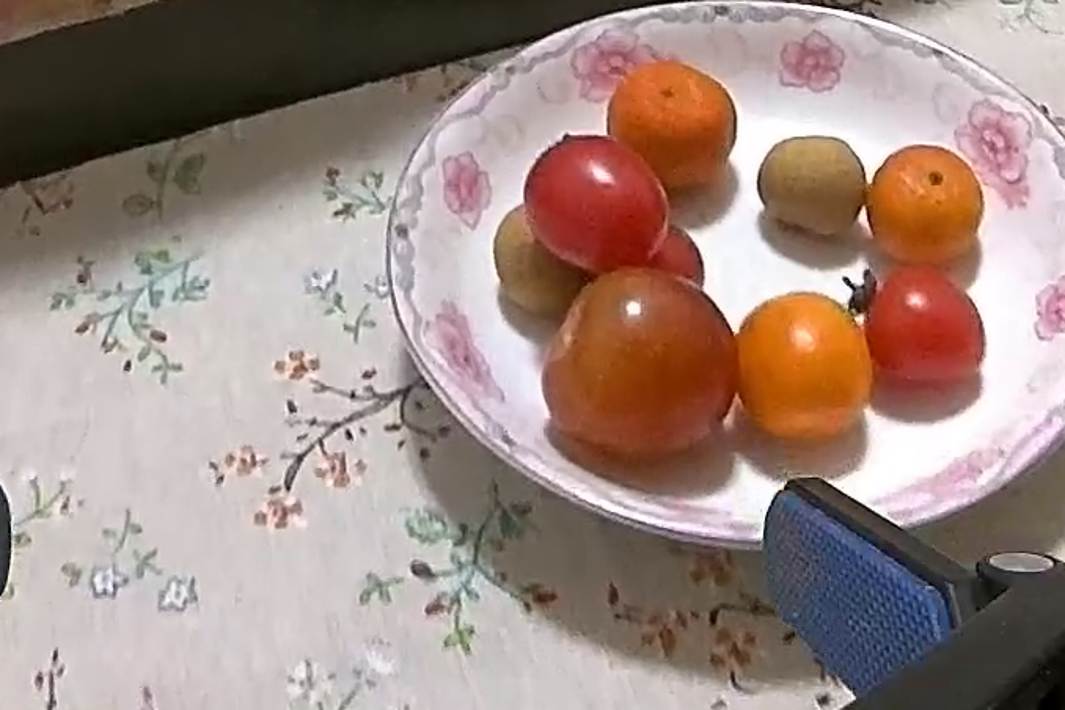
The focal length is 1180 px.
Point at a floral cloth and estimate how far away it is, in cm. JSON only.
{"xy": [280, 591], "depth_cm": 25.8}
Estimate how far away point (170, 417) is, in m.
0.300
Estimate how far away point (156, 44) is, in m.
0.359
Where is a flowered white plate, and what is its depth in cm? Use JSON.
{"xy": [864, 80], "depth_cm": 32.6}
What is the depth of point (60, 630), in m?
0.256
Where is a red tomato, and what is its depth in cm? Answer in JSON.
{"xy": [594, 200], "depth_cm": 25.9}
